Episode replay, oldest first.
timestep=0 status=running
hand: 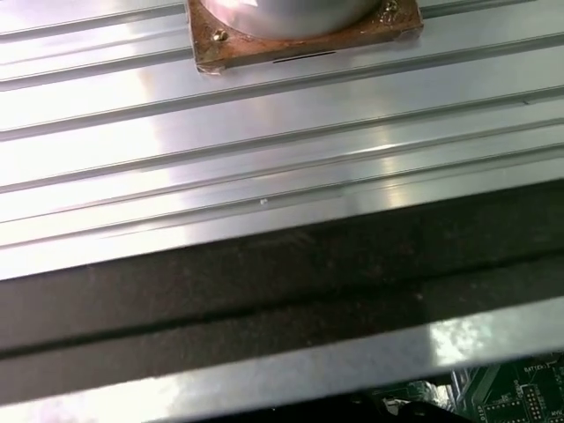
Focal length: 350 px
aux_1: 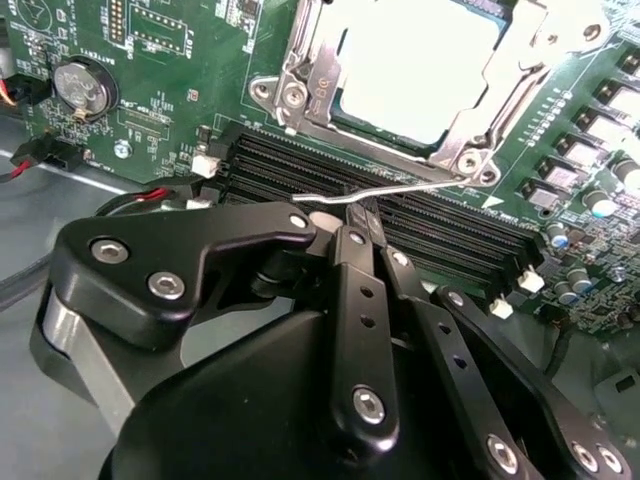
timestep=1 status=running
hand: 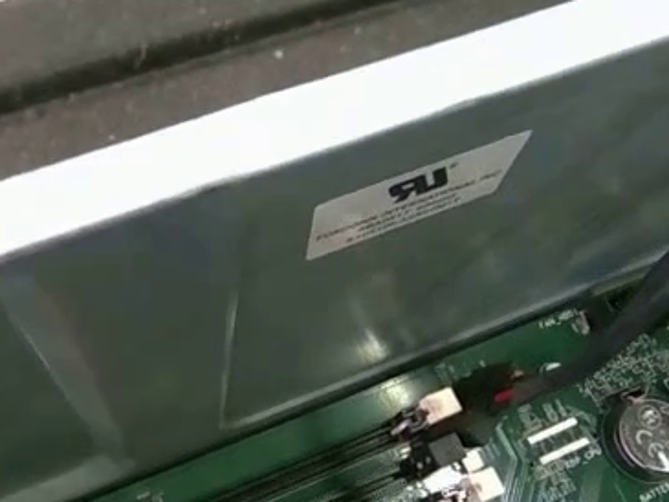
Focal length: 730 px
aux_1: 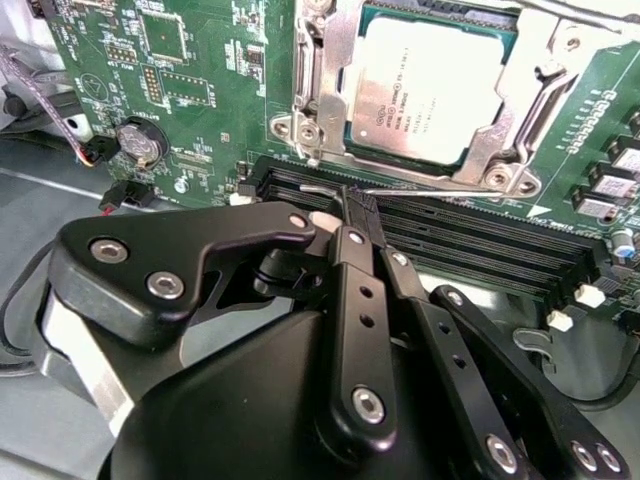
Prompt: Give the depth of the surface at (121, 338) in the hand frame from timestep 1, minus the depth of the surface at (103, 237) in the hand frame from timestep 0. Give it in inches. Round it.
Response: -5 inches

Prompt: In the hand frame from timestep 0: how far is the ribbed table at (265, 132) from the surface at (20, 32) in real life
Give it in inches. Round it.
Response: 8 inches

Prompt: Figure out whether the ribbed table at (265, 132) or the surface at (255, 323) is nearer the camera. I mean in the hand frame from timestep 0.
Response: the surface at (255, 323)

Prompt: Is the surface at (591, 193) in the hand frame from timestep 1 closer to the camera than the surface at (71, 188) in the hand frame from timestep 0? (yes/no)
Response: yes

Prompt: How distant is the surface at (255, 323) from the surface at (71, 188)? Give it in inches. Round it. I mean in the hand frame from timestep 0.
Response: 9 inches

